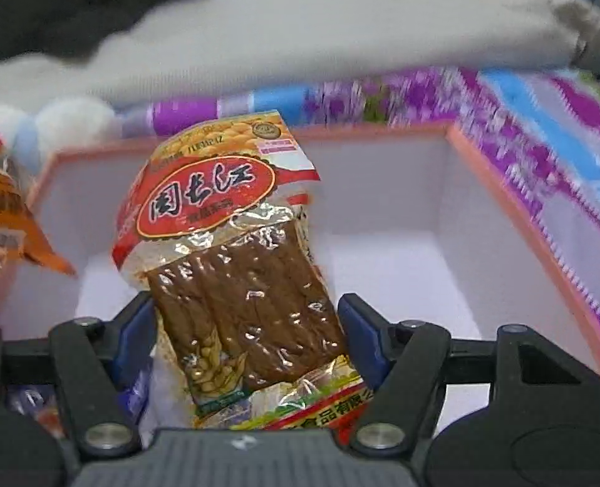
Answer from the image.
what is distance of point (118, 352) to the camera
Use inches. 3.5 inches
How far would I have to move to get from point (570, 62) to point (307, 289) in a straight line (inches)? 37.2 inches
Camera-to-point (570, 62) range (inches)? 31.3 inches
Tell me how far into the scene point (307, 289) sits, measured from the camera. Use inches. 5.4 inches
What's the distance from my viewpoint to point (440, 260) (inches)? 16.1 inches
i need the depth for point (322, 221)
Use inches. 16.1 inches
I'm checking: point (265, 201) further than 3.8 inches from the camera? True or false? true
